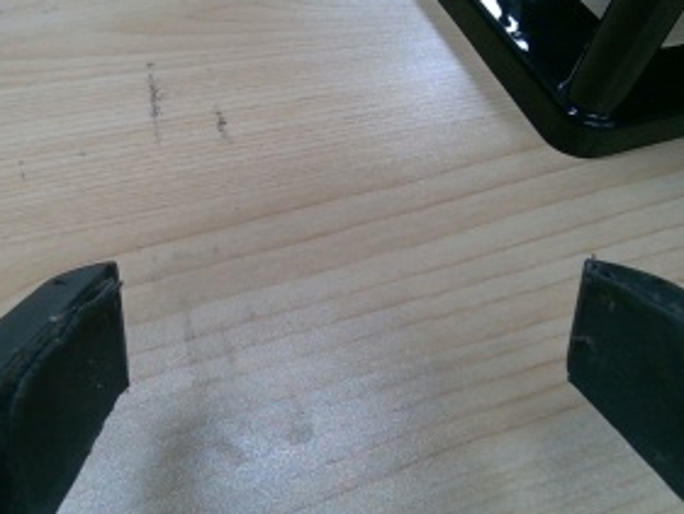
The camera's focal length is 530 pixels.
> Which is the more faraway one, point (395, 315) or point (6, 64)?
Point (6, 64)
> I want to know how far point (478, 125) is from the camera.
17.7 cm
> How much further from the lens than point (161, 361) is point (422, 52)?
7.2 cm
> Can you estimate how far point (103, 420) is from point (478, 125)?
14.4 cm
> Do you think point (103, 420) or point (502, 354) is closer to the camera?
Point (103, 420)
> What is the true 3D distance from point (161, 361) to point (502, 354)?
8.3 cm
